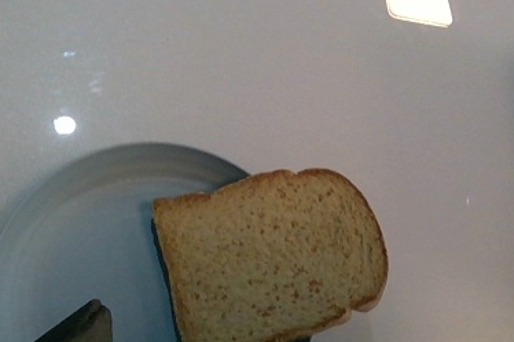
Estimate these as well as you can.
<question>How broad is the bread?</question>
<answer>5.5 inches.</answer>
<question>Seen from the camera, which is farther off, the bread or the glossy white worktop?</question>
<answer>The glossy white worktop.</answer>
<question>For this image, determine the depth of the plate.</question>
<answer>13.3 inches.</answer>
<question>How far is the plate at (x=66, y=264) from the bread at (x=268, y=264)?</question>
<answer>4.9 inches.</answer>
